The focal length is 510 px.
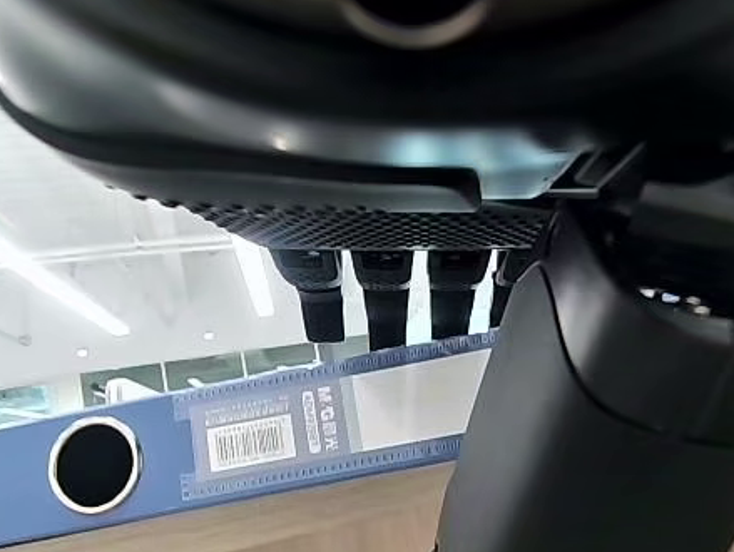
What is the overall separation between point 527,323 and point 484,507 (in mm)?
29

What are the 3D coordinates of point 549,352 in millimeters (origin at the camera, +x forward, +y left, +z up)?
(62, -23, -10)

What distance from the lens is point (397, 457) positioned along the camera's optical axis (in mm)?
112

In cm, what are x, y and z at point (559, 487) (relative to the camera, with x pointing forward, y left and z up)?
(6.2, -2.6, -2.8)

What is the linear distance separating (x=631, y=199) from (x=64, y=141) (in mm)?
67

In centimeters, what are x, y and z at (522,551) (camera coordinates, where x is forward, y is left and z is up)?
(6.6, -2.2, -3.9)

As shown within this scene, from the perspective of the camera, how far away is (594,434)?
0.059 m

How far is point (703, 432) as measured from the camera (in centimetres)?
5.4

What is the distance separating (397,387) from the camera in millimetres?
118

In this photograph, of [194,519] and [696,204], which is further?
[194,519]

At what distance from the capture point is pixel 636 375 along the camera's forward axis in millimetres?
56

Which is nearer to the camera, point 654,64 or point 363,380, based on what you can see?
point 654,64

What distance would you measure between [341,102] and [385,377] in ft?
0.250

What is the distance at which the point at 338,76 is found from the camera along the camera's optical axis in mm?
55

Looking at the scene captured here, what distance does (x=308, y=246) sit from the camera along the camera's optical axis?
108mm

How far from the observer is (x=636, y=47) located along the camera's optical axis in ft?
0.163

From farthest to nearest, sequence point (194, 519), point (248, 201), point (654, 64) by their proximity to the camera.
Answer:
point (194, 519), point (248, 201), point (654, 64)

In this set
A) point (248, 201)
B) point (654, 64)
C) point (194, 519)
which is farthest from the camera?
point (194, 519)

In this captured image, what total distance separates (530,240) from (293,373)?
0.072m

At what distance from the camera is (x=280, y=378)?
131mm

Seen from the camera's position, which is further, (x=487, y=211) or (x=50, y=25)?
(x=487, y=211)

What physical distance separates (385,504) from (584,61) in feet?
0.340

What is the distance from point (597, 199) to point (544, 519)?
4.3 centimetres
